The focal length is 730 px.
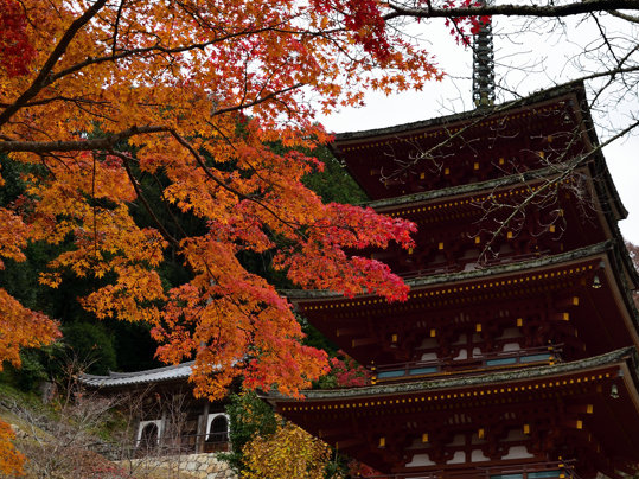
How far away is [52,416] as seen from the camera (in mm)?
23600

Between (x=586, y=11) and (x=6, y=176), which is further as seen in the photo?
(x=6, y=176)

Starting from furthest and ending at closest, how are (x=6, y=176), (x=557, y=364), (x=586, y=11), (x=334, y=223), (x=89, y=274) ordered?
(x=89, y=274), (x=6, y=176), (x=557, y=364), (x=334, y=223), (x=586, y=11)

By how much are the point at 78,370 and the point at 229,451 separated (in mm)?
5632

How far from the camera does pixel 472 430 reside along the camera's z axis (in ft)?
38.2

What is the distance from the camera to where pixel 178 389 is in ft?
90.7

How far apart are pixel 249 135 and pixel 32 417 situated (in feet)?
54.7

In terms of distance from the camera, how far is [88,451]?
17581mm

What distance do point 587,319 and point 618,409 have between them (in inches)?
72.8

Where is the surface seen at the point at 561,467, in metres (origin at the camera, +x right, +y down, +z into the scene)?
(3.69, 3.49, 10.56)

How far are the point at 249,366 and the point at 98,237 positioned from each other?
2.21m

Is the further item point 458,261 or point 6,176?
point 6,176

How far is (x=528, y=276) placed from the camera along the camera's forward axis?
443 inches

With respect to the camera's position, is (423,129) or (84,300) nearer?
(84,300)

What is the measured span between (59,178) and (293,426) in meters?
14.7

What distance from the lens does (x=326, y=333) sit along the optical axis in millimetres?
13823

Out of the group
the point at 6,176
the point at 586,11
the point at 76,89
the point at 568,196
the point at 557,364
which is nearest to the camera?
the point at 586,11

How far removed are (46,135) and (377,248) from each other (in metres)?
8.31

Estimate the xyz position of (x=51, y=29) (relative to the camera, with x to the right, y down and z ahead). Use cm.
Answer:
(-196, -155, 581)

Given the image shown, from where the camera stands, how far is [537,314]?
11833mm

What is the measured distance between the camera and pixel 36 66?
637cm

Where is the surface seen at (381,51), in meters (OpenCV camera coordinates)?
(0.47, -1.39, 5.44)

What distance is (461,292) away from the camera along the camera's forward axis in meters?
11.9
